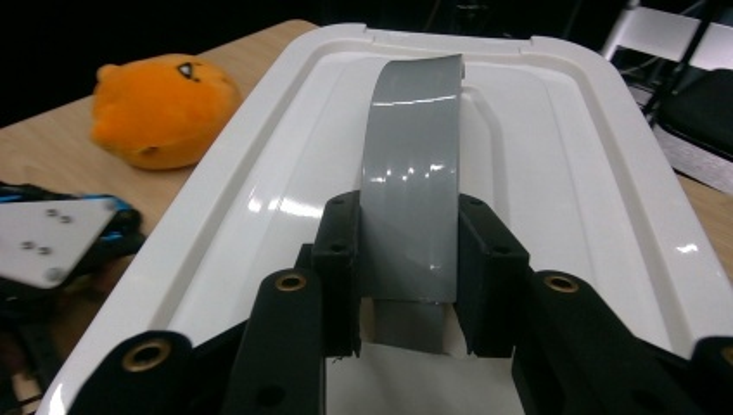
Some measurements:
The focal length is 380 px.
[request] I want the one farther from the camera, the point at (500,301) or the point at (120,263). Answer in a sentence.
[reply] The point at (120,263) is further.
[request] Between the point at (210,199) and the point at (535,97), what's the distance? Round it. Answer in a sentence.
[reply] I'd say 6 inches.
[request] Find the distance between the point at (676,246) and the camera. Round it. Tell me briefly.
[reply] About 4 inches.
